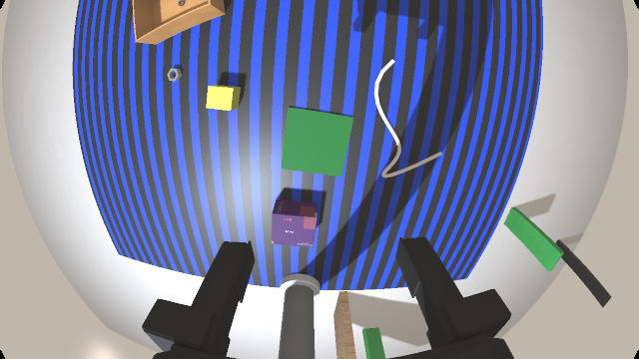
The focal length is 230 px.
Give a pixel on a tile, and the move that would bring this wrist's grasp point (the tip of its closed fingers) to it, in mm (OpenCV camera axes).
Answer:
[316,142], offset (-8, -87, 223)

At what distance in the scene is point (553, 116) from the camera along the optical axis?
1025 millimetres

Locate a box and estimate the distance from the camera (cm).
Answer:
(294,222), 33.4 cm

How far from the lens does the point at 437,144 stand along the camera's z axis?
33.1cm

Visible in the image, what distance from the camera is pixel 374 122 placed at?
12.42 inches

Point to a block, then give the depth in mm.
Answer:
[223,97], 264 mm

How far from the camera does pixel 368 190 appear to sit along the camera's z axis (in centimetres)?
36.3

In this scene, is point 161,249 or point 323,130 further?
point 161,249

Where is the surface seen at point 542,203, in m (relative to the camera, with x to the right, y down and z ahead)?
(2.108, 0.231, 1.371)

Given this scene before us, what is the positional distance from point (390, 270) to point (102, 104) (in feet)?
2.284

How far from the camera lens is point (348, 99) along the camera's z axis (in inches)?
11.85

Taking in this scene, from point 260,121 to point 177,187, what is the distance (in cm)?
20.3

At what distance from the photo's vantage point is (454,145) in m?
0.331

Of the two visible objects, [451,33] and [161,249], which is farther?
[161,249]

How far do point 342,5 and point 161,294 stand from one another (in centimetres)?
265.5

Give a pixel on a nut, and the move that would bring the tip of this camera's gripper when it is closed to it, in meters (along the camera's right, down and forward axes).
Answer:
(177, 75), offset (-0.214, -0.188, 0.163)

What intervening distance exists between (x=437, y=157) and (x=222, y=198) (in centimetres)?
37.4

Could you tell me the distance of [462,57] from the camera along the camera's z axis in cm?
26.9

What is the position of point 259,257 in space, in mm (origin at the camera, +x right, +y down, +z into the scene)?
(-121, 157, 422)

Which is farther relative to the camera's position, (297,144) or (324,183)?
(324,183)

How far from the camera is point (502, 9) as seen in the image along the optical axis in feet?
0.723
